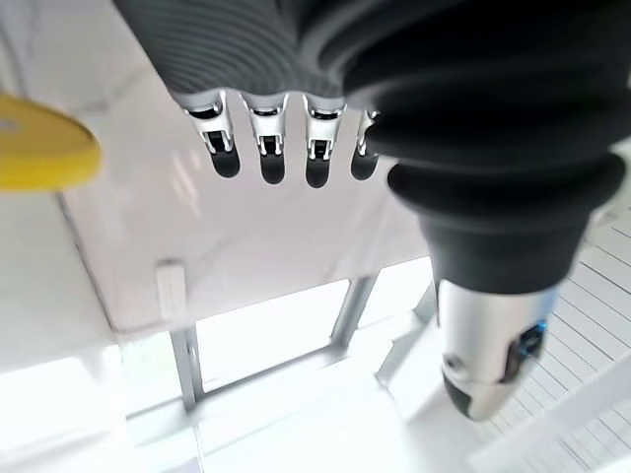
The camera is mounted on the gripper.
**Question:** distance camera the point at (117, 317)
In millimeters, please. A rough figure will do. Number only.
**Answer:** 713

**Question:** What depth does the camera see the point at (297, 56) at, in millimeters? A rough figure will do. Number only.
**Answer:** 67

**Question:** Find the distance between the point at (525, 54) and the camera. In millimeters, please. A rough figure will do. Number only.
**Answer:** 44

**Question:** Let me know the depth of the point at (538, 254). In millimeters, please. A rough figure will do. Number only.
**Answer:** 63

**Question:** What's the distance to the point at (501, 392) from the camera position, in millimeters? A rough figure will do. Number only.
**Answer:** 85

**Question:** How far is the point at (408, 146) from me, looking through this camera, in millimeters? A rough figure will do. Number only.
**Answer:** 63

